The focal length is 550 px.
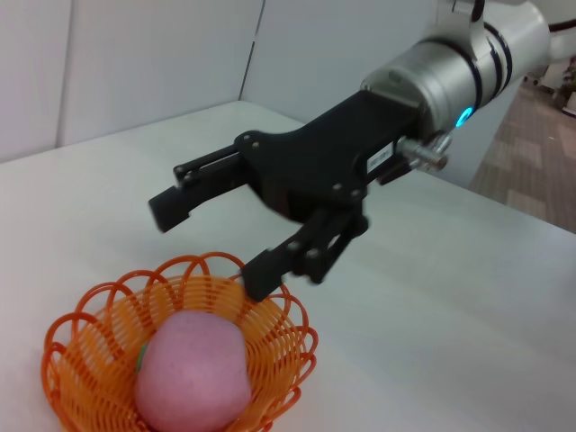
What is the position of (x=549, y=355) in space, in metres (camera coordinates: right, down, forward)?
(0.227, 0.116, 0.470)

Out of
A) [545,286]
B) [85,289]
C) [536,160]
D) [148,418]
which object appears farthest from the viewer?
[536,160]

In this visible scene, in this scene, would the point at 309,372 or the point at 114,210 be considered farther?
the point at 114,210

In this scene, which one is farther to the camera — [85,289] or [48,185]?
[48,185]

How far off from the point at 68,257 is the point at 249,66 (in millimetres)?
556

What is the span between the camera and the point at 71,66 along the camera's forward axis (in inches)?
20.54

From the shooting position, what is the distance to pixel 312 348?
0.314 metres

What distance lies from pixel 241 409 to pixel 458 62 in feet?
0.722

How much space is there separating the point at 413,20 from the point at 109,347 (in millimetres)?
650

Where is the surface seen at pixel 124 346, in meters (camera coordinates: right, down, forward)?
(-0.089, 0.072, 0.312)

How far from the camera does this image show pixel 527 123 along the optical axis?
5339 millimetres

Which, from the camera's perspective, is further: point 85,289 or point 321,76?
point 321,76

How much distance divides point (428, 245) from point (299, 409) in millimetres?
313

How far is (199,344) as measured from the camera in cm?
27.4

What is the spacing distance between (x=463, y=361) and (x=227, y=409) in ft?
0.755

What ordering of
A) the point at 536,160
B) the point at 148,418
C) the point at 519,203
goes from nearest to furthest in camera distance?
1. the point at 148,418
2. the point at 519,203
3. the point at 536,160

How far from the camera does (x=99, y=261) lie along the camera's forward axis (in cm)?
40.4

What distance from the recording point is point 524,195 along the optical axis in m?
3.330

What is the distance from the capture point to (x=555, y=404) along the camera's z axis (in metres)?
0.412

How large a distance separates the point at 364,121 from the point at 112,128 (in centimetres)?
39.9

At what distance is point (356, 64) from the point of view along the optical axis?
82.0 cm

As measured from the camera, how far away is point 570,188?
376.4 cm

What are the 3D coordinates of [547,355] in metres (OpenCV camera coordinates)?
(0.224, 0.116, 0.468)
